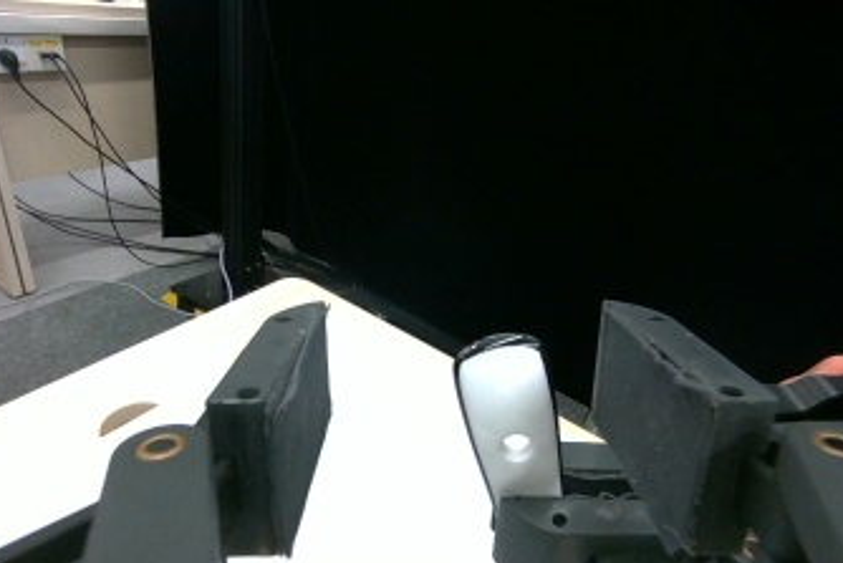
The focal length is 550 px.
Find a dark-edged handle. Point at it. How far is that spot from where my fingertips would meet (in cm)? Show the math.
Where the fingertips would meet: at (466, 340), depth ≈ 11.4 cm
Dark-edged handle: at (506, 422), depth ≈ 10.6 cm
Forward = object depth - fingertip depth = 10.6 - 11.4 = -0.8 cm
Right of the fingertips ≈ 0.7 cm
Down from the fingertips ≈ 1.5 cm
Total distance = √(forward² + right² + down²) = √((-0.8)² + 0.7² + 1.5²) = 1.8 cm
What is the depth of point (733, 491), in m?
0.072
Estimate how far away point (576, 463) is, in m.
0.114
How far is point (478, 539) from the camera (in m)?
0.352
